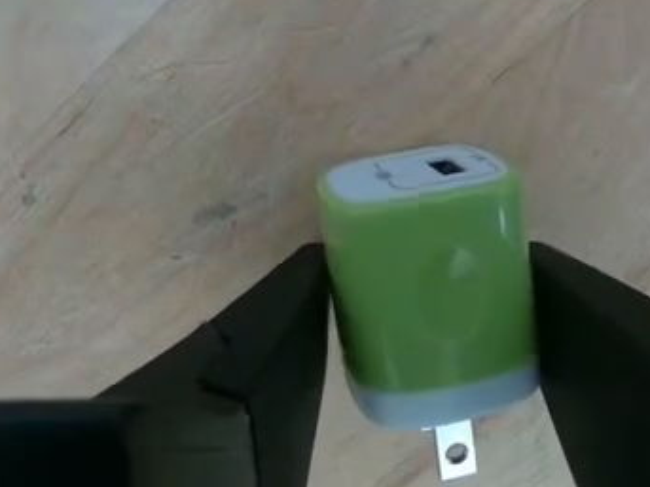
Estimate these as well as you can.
(1) I need the distance from the fingertips to the small green charger block at pixel x=419, y=205. I need it in cm. No need to be exact.
Solution: 3 centimeters.
(2) Say the move that gets the fingers lined up with the metal prong at pixel x=457, y=463. I need it in cm. No need to be exact.
Solution: Right by 1 centimeter, down by 4 centimeters.
